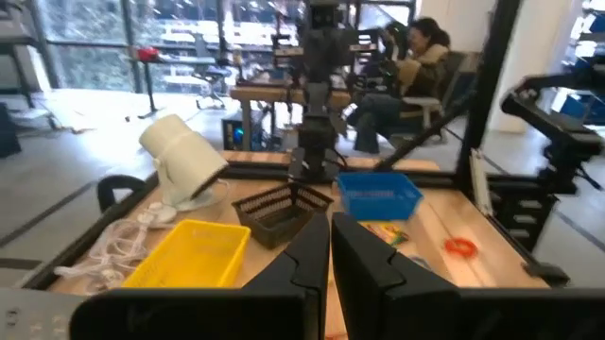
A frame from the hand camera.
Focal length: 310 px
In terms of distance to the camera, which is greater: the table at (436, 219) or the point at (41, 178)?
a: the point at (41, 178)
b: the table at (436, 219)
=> a
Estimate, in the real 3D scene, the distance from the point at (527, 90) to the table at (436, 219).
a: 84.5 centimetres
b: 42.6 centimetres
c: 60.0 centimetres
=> b
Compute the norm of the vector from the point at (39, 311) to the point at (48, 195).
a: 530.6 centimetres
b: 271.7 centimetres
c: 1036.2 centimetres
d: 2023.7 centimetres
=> b
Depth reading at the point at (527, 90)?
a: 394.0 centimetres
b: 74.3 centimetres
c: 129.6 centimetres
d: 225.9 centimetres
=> b
